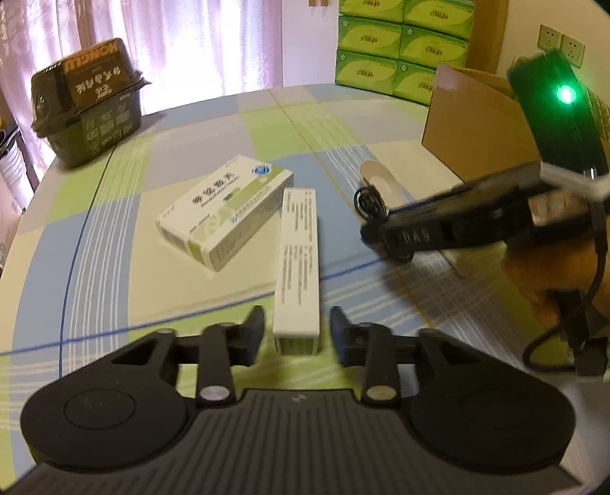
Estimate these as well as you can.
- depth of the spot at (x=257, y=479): 4 cm.
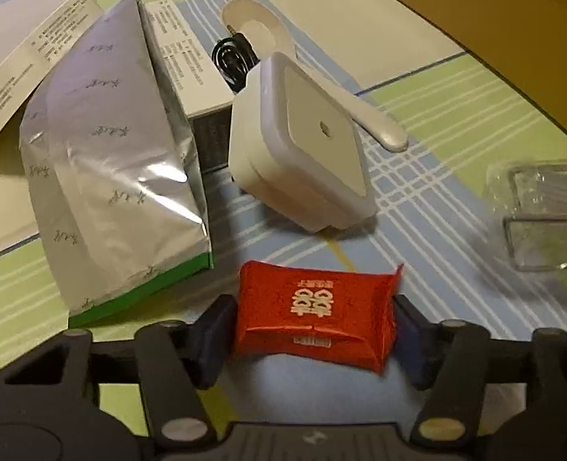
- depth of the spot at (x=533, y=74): 22 cm.
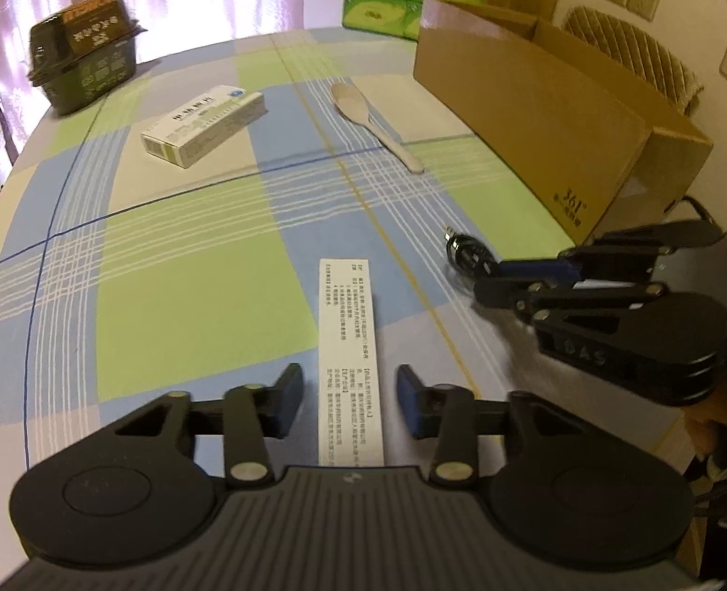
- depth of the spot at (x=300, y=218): 25 cm.
